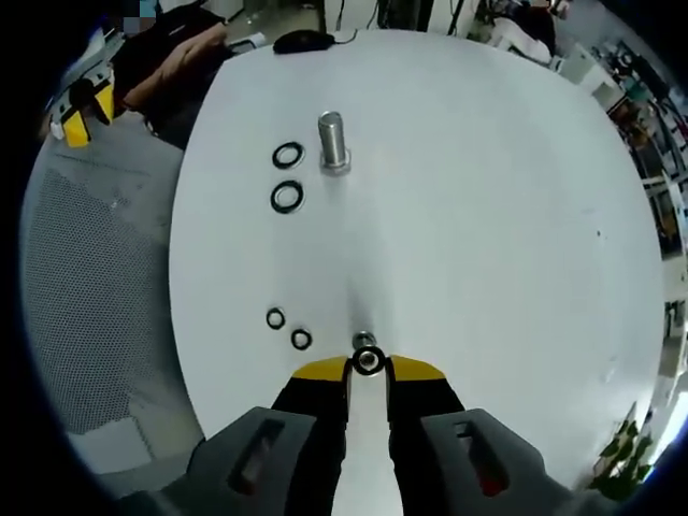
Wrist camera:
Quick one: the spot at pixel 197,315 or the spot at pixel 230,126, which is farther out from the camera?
spot at pixel 230,126

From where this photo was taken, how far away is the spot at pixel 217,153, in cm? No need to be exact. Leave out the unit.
22

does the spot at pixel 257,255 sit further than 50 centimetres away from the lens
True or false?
false

